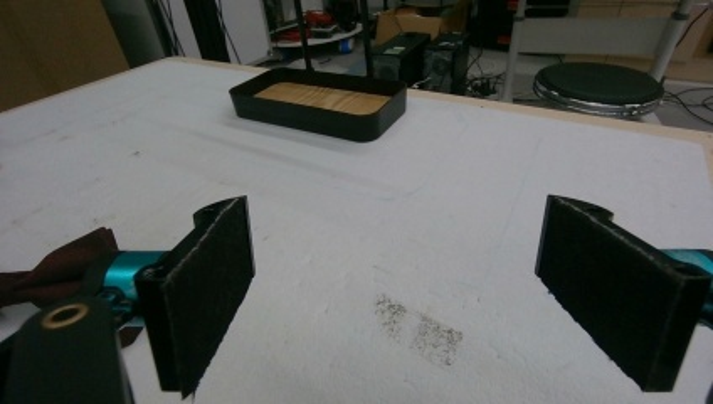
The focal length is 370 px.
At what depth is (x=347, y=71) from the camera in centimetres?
263.7

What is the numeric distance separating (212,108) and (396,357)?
409 millimetres

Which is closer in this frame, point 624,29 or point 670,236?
point 670,236

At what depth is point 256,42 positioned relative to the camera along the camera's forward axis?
246.1 cm

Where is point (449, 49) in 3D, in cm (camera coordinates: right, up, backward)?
(43.6, 70.7, -169.9)

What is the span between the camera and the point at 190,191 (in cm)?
32.5

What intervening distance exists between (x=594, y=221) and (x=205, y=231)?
8.4 cm

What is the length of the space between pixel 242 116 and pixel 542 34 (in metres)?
1.695

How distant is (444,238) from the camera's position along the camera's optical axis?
0.253m

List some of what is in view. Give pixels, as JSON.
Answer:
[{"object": "bow tie", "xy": [59, 263]}, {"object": "tray", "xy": [322, 101]}]

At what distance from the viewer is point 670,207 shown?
0.849ft

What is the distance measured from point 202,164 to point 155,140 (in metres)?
0.096

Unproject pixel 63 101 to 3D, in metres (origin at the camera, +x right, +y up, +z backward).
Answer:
(-0.443, 0.151, -0.548)

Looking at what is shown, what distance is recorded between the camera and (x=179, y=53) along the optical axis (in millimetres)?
1305

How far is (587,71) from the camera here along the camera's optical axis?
3.573ft

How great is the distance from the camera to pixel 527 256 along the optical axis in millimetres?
233

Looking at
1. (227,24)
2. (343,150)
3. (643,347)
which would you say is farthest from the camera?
(227,24)

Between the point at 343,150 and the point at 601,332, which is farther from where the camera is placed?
the point at 343,150
